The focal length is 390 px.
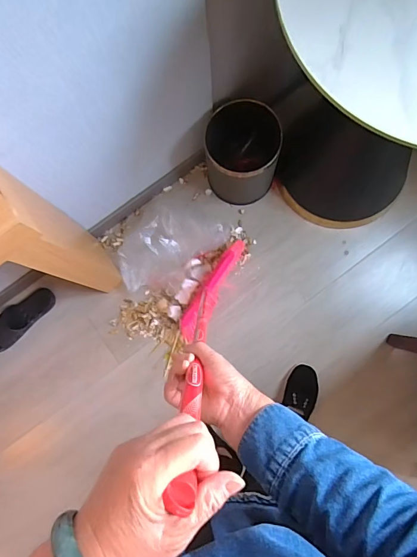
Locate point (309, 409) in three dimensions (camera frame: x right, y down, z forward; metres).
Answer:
(0.283, 0.368, 1.083)

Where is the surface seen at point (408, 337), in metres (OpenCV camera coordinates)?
(0.558, 0.163, 1.077)

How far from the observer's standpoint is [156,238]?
1165 mm

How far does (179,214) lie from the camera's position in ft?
3.87

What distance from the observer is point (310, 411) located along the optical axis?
108.1 centimetres

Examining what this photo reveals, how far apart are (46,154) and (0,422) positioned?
37.71 inches

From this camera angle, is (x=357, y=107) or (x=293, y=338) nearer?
(x=357, y=107)

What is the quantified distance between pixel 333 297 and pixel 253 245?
287mm

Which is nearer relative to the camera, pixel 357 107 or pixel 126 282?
pixel 357 107

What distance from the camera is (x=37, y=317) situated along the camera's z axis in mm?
1254

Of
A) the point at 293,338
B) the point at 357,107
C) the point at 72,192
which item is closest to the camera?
the point at 357,107

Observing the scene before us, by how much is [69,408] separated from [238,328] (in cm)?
62.7

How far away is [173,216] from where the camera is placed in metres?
1.17

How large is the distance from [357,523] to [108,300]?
3.303ft

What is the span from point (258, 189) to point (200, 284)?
340 millimetres

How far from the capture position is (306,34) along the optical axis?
1.796 ft

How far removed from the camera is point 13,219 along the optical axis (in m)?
0.61

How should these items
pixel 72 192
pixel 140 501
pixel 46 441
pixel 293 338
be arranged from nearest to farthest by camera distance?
pixel 140 501, pixel 72 192, pixel 293 338, pixel 46 441

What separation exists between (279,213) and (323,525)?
94.9cm

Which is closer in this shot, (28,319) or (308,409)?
(308,409)

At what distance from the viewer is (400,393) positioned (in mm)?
1105

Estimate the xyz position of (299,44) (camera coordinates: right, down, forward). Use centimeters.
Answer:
(12.9, -32.9, 54.4)

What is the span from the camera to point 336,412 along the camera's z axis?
119.9cm
